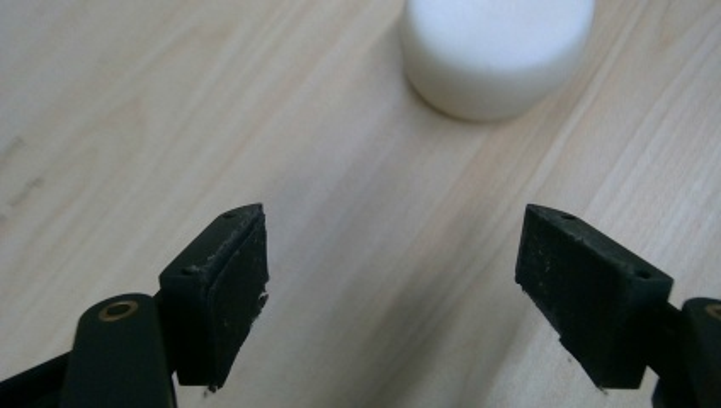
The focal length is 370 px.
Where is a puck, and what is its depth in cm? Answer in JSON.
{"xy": [497, 51], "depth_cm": 11.9}
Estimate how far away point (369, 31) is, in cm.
16.8
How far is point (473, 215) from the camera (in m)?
0.140
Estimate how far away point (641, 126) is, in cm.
14.0
